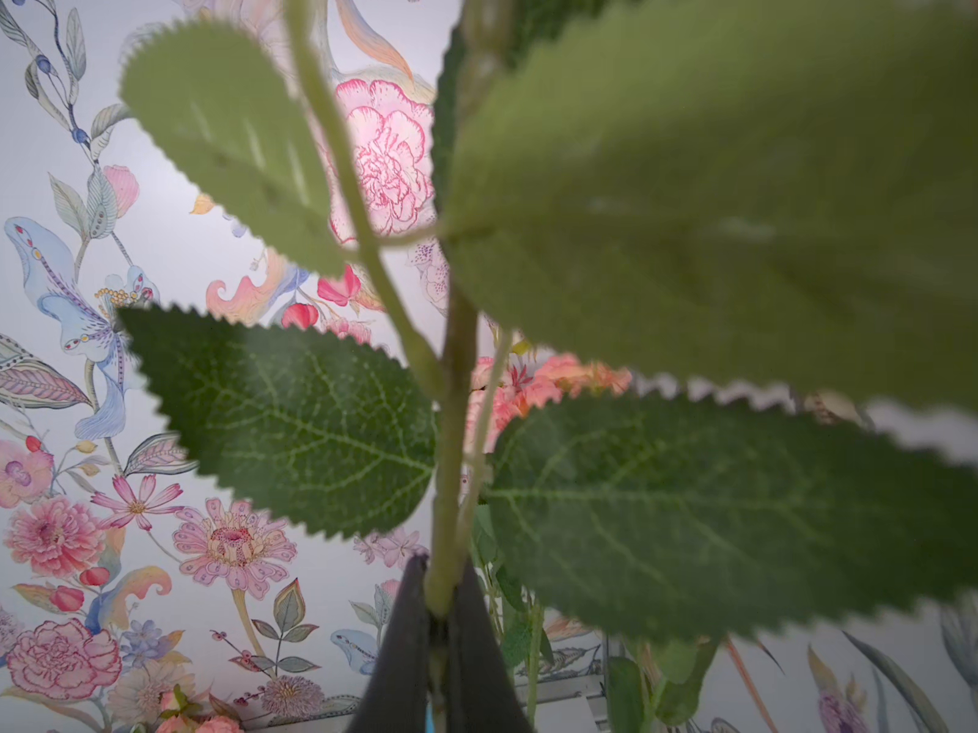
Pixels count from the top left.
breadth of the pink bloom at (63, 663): 5.9 inches.
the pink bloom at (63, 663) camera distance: 22.1 inches.
